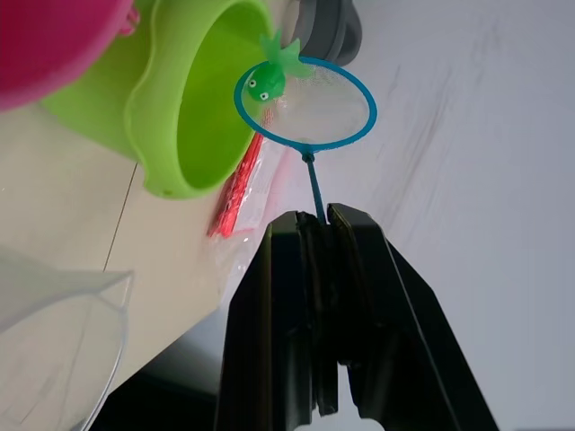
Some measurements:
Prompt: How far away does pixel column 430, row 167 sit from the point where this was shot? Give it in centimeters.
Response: 65.9 centimeters

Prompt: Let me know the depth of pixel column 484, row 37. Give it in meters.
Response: 0.615 meters

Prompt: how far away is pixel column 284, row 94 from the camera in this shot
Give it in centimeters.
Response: 18.5 centimeters

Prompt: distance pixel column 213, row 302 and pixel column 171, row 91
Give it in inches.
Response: 19.9 inches

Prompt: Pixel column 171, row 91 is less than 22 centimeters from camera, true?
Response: yes

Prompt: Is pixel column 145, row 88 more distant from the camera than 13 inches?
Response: no

